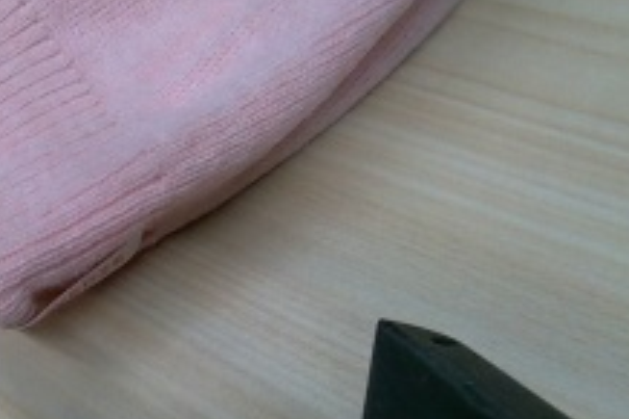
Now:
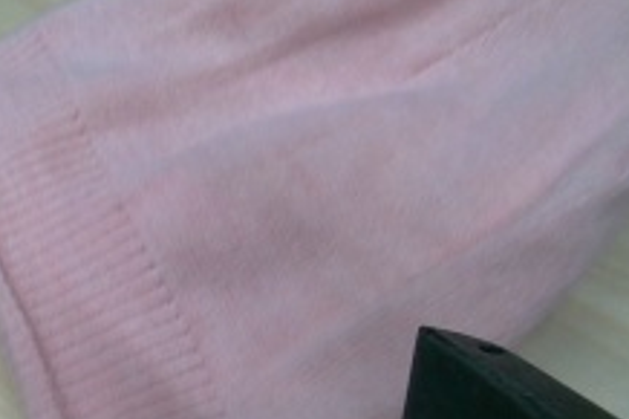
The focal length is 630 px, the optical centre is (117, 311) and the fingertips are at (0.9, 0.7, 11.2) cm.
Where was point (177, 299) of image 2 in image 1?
[55, 33]
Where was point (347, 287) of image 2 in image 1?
out of view
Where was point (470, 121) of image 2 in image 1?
out of view
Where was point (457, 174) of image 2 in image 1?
out of view
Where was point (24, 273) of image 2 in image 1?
out of view
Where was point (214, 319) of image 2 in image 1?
[101, 49]
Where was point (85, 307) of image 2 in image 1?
out of view
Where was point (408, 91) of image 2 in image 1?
out of view
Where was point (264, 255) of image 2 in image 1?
out of view
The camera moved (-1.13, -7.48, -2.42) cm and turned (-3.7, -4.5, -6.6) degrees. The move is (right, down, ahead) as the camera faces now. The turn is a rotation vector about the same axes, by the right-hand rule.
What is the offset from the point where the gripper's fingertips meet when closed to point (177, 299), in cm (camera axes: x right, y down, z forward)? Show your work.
Same point in image 1: (55, 33)
Lens distortion: small
With the camera's turn undone = (55, 33) rotated by (3.7, 4.5, 6.6) degrees = (139, -19)
Parallax in y = -19 − 299 = -318 px
Pixels from centre = -19 − 311 = -330 px
Depth = (focal length × move down − pixels from centre × move ahead) ÷ parallax = (630 × (-7.48) − (-330) × (-2.42)) ÷ (-318) = (-4712.4 − 798.6) ÷ (-318) = -5511 ÷ (-318) = 17.3 cm
Right of the camera = (x − centre x) × depth ÷ focal length = (177 − 117) × 17.3 ÷ 630 = 1.6 cm
Down from the camera = (y − centre y) × depth ÷ focal length = (299 − 311) × 17.3 ÷ 630 = -0.3 cm
From the fingertips = (right, down, depth) − fingertips = (1.6, -0.3, 17.3) − (0.9, 0.7, 11.2) = (0.7, -1.0, 6.1) cm
Between the fingers? no
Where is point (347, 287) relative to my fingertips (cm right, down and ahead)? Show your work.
Same point in image 1: out of view, so can't triangulate
Estimated depth ≈ 16.3 cm
Right of the camera = (x − centre x) × depth ÷ focal length = (347 − 117) × 16.3 ÷ 630 = 6.0 cm
Down from the camera = (y − centre y) × depth ÷ focal length = (287 − 311) × 16.3 ÷ 630 = -0.6 cm
From the fingertips = (right, down, depth) − fingertips = (6.0, -0.6, 16.3) − (0.9, 0.7, 11.2) = (5.1, -1.3, 5.1) cm
Between the fingers? no
